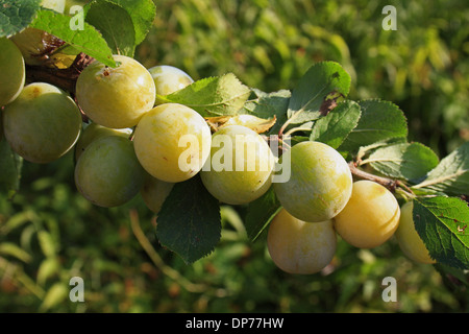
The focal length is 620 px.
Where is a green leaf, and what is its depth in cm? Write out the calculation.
Pixel: (213, 96)
Endpoints: (158, 98), (249, 94)
Apparent span = √((249 - 158)² + (98 - 94)²) = 91 px
Physical span ≈ 3.7 cm
Distance = focal length × physical span / apparent span = 620 × 3.7 / 91 = 25.2 cm
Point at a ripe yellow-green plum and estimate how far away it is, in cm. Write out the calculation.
Pixel: (315, 182)
Endpoints: (311, 221), (319, 142)
Apparent span = √((319 - 311)² + (221 - 142)²) = 79 px
Physical span ≈ 3.2 cm
Distance = focal length × physical span / apparent span = 620 × 3.2 / 79 = 25.1 cm
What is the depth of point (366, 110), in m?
0.296
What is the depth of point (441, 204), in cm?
26.3
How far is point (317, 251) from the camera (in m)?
0.276
